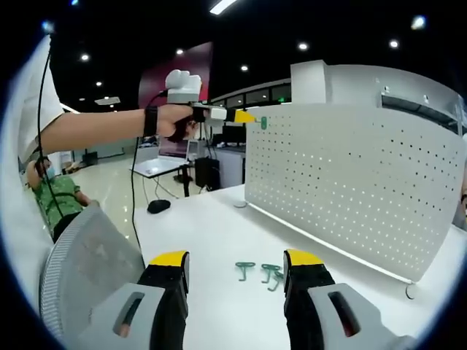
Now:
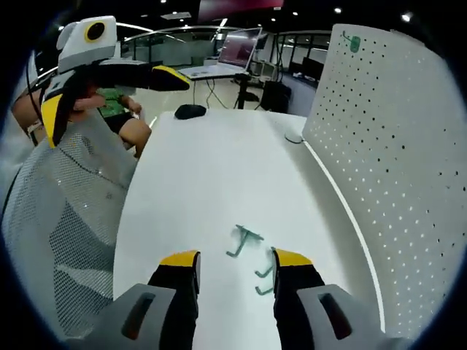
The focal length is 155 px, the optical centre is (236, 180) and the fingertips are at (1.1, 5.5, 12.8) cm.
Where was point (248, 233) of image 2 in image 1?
[244, 266]
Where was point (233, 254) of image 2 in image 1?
[243, 279]
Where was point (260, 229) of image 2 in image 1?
[250, 260]
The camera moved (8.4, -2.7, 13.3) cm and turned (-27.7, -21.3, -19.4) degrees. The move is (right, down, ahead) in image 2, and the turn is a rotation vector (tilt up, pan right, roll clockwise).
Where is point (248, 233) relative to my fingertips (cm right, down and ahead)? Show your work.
Match in image 1: (244, 266)
Lens distortion: too large to triangulate
Depth ≈ 20.1 cm
Right of the camera ≈ 1.7 cm
Down from the camera ≈ 7.3 cm
Offset = (right, down, depth) - fingertips = (1.7, 7.3, 20.1) - (1.1, 5.5, 12.8) = (0.6, 1.8, 7.3) cm
Would the fingertips close on that exact spot? no
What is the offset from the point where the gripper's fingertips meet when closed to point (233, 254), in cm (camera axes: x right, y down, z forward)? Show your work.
Match in image 1: (243, 279)
Lens distortion: too large to triangulate
Depth ≈ 18.8 cm
Right of the camera ≈ -0.3 cm
Down from the camera ≈ 9.8 cm
Offset = (right, down, depth) - fingertips = (-0.3, 9.8, 18.8) - (1.1, 5.5, 12.8) = (-1.4, 4.3, 6.0) cm
Would the fingertips close on that exact spot? no
